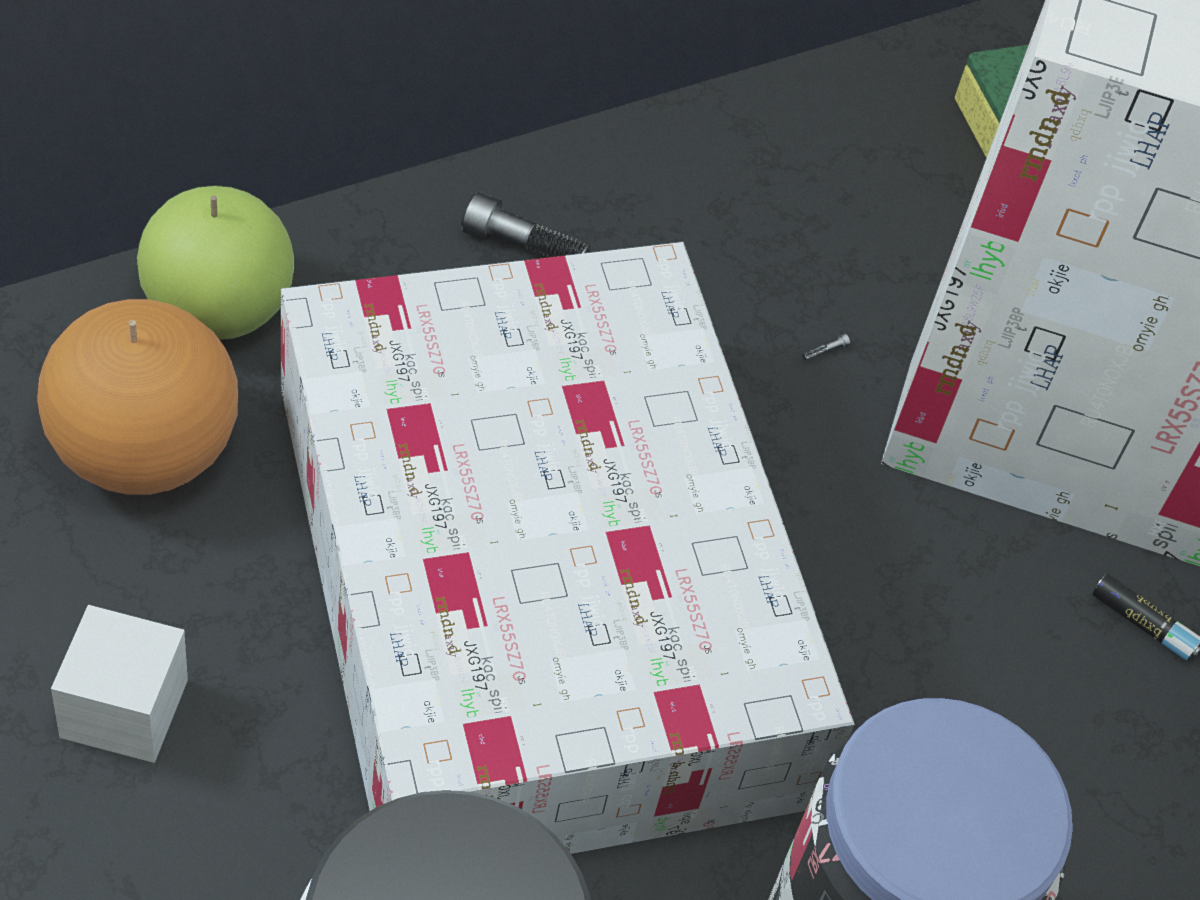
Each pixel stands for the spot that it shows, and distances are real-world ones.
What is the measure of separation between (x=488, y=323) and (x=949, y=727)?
243 millimetres

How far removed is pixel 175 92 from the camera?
121.7cm

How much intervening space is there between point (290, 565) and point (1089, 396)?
1.003 ft

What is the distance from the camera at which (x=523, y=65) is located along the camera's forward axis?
4.398 feet

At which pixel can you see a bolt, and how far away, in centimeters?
(840, 341), 91.5 centimeters

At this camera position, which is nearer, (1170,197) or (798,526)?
(1170,197)

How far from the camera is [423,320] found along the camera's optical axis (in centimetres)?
81.9

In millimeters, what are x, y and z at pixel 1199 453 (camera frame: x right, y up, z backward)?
(225, -1, -822)

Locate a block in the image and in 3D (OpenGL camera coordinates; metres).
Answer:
(120, 683), at (-0.164, -0.080, -0.748)

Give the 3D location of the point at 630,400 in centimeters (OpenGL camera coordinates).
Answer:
(1.1, 1.8, -80.8)

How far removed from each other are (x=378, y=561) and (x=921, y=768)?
20.1 cm

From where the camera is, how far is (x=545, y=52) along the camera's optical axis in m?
1.341

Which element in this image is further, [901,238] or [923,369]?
[901,238]

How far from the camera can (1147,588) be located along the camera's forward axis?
0.864 meters

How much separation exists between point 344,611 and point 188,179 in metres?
0.578

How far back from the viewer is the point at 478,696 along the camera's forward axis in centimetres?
72.8

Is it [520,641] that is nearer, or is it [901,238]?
[520,641]

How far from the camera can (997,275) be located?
783mm

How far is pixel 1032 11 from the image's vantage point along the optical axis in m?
1.057
